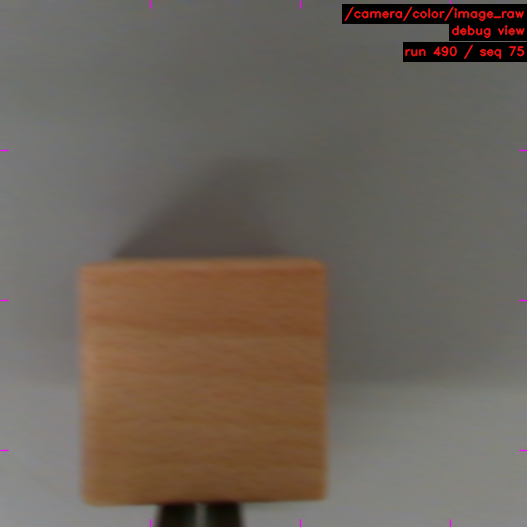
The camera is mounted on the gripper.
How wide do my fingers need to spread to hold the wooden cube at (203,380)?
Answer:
4.3 cm
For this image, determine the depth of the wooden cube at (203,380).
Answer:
11.8 cm
